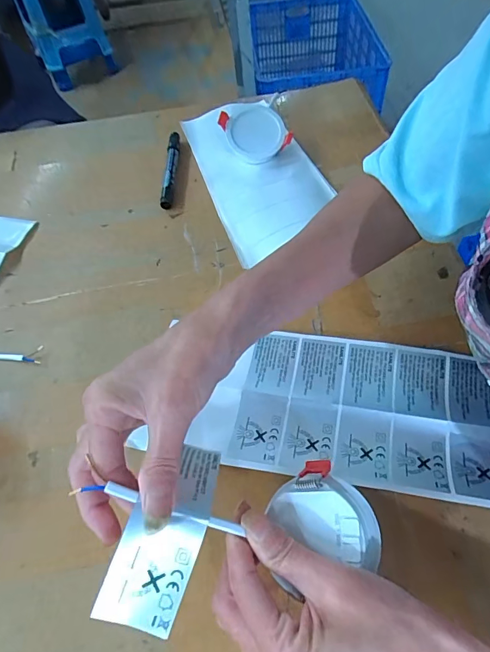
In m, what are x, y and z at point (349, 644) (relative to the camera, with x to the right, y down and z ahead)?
(0.047, 0.144, 0.176)

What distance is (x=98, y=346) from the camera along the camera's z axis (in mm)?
393

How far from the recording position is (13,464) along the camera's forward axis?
0.337m

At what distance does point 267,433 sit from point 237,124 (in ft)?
1.264

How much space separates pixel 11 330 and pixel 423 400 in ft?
1.298

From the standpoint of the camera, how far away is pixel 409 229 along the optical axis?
339 mm

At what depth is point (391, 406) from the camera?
0.322 metres

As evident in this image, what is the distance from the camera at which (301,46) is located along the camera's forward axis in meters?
2.047

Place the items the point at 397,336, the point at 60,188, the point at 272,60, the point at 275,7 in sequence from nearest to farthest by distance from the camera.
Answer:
the point at 397,336 → the point at 60,188 → the point at 275,7 → the point at 272,60

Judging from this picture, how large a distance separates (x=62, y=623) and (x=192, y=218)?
39.8cm

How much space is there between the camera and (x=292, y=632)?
0.596 ft

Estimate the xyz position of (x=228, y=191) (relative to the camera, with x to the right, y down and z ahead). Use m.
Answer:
(-0.019, -0.162, 0.493)

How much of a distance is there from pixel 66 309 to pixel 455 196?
1.213 ft

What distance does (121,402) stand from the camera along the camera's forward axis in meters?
0.221

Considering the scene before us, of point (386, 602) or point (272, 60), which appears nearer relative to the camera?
point (386, 602)

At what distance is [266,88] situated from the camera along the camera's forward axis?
1.469 meters

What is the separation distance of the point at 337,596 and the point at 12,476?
273 millimetres

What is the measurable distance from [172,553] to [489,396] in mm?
268

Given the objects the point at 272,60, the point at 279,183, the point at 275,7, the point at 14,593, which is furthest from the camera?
the point at 272,60

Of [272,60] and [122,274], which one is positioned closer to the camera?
[122,274]

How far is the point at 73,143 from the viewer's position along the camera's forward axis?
0.574 m

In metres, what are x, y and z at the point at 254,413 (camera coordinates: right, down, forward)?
(0.008, 0.074, 0.337)

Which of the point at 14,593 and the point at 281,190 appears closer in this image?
the point at 14,593
